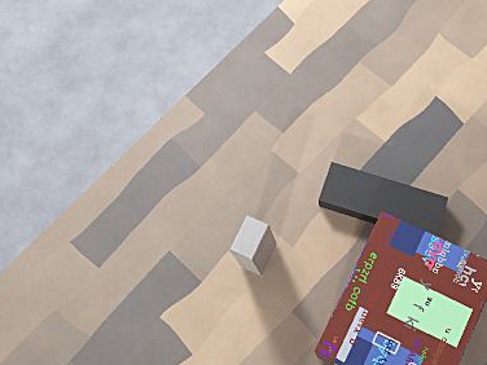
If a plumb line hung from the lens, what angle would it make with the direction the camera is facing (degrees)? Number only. 18
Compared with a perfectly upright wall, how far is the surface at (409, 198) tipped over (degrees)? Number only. 90
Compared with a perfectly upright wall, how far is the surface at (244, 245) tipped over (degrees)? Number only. 90
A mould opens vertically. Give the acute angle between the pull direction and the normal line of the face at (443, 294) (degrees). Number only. 0
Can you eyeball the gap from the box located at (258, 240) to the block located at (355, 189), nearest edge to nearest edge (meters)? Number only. 0.05
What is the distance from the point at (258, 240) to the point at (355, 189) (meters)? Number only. 0.11
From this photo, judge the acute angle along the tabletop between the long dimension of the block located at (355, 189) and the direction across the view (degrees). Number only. 20
